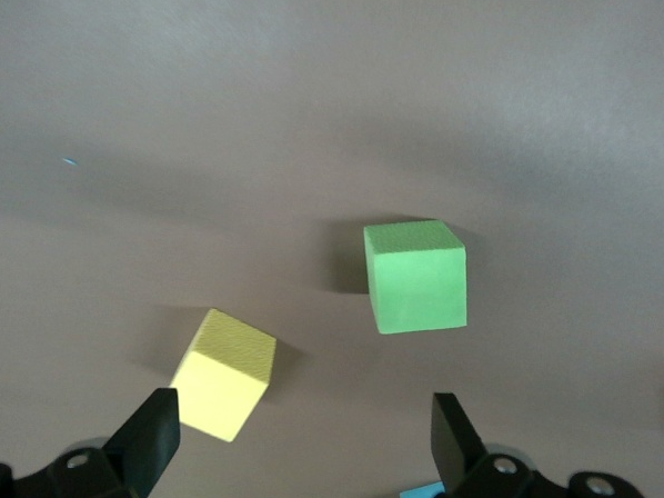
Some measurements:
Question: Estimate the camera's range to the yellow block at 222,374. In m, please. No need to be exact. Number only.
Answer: 0.30

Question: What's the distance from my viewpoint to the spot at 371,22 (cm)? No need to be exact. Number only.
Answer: 28

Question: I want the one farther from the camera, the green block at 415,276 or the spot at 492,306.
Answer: spot at 492,306

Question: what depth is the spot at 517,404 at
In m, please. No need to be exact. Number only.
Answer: 0.39

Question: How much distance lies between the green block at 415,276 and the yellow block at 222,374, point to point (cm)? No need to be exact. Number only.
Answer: 15

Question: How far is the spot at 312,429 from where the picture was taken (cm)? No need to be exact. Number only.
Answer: 40

